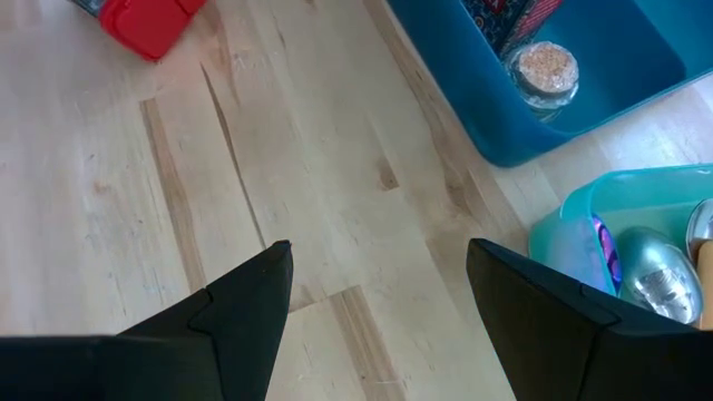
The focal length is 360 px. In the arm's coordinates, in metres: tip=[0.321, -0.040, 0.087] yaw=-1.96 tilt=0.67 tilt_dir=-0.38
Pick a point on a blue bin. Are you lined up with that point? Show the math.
Blue bin: at (637, 40)
Going straight down, the gripper lands at: (374, 285)
Error right in the picture ≈ 0.191 m
Error up in the picture ≈ 0.169 m
Picture right, in the arm's axes = (cos(yaw), sin(yaw)) = (cos(-1.96), sin(-1.96)) = (-0.379, -0.925)
Picture up, in the arm's axes = (-sin(yaw), cos(yaw)) = (0.925, -0.379)
Move = error right * picture right + error up * picture up = 0.191 * (-0.379, -0.925) + 0.169 * (0.925, -0.379) = (0.084, -0.241) m
Goal = tip + move = (0.321, -0.040) + (0.084, -0.241) = (0.405, -0.281) m
Distance to move = sqrt(0.084^2 + (-0.241)^2) = 0.255 m
Lined up (within 0.02 m)? 0.255 >= 0.02, so no
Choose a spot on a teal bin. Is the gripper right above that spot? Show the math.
Teal bin: at (650, 198)
Going straight down, the gripper lands at: (374, 285)
Error right in the picture ≈ 0.160 m
Error up in the picture ≈ 0.047 m
Picture right, in the arm's axes = (cos(yaw), sin(yaw)) = (cos(-1.96), sin(-1.96)) = (-0.379, -0.925)
Picture up, in the arm's axes = (-sin(yaw), cos(yaw)) = (0.925, -0.379)
Move = error right * picture right + error up * picture up = 0.160 * (-0.379, -0.925) + 0.047 * (0.925, -0.379) = (-0.017, -0.166) m
Goal = tip + move = (0.321, -0.040) + (-0.017, -0.166) = (0.304, -0.206) m
Distance to move = sqrt((-0.017)^2 + (-0.166)^2) = 0.167 m
Lined up (within 0.02 m)? 0.167 >= 0.02, so no
